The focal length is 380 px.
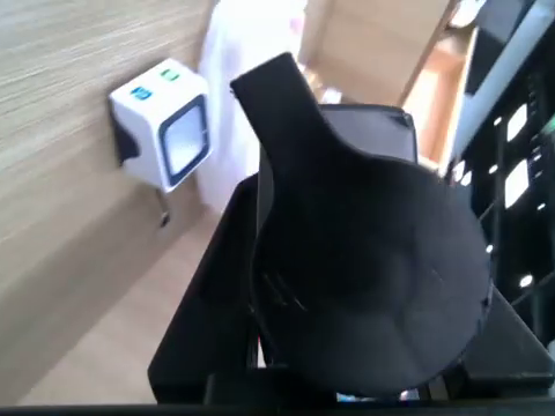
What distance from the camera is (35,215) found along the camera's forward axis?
36.1 cm

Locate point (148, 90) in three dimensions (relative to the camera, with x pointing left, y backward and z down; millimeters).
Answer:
(130, -383, -119)

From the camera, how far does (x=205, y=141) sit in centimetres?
47.1

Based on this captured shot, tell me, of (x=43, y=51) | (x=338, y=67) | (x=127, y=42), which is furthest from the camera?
(x=338, y=67)

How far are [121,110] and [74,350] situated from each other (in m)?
0.373

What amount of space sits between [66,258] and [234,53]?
0.312 meters

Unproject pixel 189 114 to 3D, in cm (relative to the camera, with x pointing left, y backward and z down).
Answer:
(9.7, -41.7, -10.3)

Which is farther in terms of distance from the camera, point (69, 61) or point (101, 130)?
point (101, 130)

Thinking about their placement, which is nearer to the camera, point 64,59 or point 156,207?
point 64,59

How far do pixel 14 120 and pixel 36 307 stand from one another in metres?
0.236

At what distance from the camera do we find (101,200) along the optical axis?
1.458 ft

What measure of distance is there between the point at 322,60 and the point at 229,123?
0.537m

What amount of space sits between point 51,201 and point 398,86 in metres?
0.804

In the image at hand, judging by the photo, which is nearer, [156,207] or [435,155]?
[156,207]

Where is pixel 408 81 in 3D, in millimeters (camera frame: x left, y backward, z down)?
(-315, -889, -304)

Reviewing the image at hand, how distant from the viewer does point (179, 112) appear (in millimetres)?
398

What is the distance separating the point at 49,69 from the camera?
0.989 feet

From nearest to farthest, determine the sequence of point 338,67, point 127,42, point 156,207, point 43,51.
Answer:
point 43,51 < point 127,42 < point 156,207 < point 338,67

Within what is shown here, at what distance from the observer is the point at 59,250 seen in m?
0.419

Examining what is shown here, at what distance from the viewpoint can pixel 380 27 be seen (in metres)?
0.857

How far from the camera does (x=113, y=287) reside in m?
0.578

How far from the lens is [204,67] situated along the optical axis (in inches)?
18.73

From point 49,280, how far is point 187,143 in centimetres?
21.8
